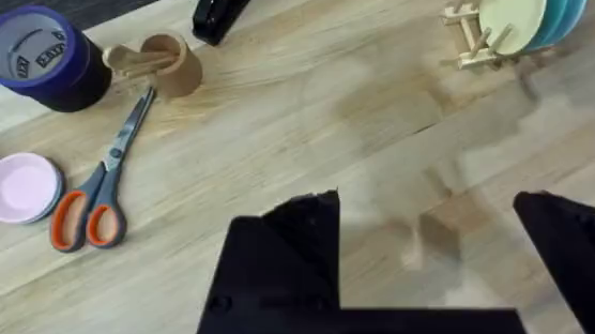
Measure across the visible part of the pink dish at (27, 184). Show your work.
Actual size ≈ 7.8 cm
Edges: (32, 153), (32, 222)
Size in pixels = 222 - 153 = 69 px
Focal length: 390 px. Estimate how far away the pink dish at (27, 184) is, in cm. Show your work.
Depth = focal length * actual size / size in pixels = 390 * 7.8 / 69 = 44.1 cm
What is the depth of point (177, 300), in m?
0.427
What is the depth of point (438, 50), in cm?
51.5
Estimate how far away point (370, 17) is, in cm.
52.3
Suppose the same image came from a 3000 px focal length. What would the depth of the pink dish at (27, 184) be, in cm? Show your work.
Depth = focal length * actual size / size in pixels = 3000 * 7.8 / 69 = 339.1 cm
